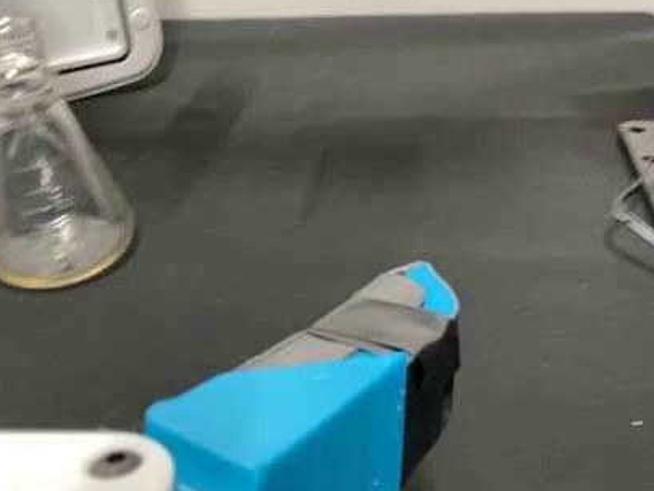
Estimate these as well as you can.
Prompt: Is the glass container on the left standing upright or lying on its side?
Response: Standing upright.

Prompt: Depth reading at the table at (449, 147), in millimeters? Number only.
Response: 504

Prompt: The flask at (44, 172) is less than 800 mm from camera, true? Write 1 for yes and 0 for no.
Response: 1

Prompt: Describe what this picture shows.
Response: A blue gripper finger wrapped in grey and black tape reaches over a dark work surface, with a clear conical flask on the left, part of a pale grey object behind it, and part of a grey metal piece at the right edge.

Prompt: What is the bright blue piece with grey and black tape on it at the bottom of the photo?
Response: It looks like a finger of the gripper that the camera is mounted on.

